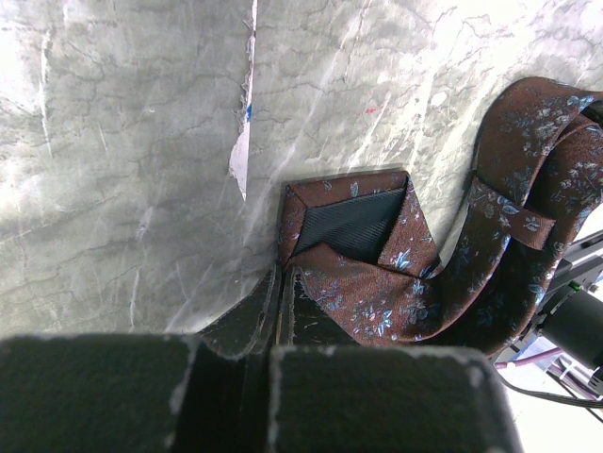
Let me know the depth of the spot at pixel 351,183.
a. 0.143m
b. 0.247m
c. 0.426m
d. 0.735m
a
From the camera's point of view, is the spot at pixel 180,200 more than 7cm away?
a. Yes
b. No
a
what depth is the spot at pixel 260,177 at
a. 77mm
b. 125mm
b
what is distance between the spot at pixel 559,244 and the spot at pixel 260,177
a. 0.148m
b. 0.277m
a
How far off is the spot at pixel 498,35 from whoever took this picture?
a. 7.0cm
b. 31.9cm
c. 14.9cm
c
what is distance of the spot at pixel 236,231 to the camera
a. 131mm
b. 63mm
a
